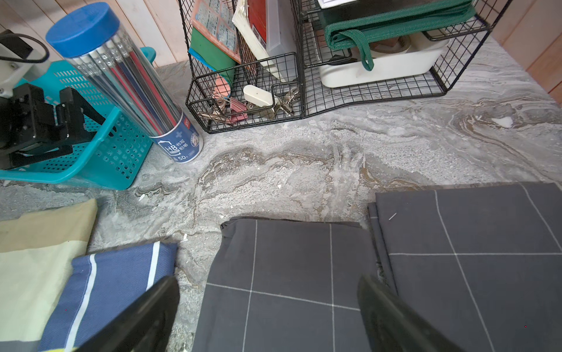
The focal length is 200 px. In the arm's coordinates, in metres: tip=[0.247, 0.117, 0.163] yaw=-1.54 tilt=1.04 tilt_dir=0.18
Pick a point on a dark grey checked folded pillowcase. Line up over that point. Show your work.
Dark grey checked folded pillowcase: at (289, 274)
Going straight down, the gripper lands at: (304, 297)
Error right in the picture ≈ -0.016 m
Error up in the picture ≈ 0.022 m
Picture right, in the arm's axes = (cos(yaw), sin(yaw)) = (cos(-1.54), sin(-1.54)) = (0.031, -1.000)
Picture up, in the arm's axes = (-sin(yaw), cos(yaw)) = (1.000, 0.031)
Move = error right × picture right + error up × picture up = -0.016 × (0.031, -1.000) + 0.022 × (1.000, 0.031) = (0.022, 0.017) m
New position = tip + move = (0.247, 0.117) + (0.022, 0.017) = (0.269, 0.134) m
Length of the move = √(0.022² + 0.017²) = 0.028 m
Lined up before the move (within 0.02 m)? 0.028 ≥ 0.02, so no
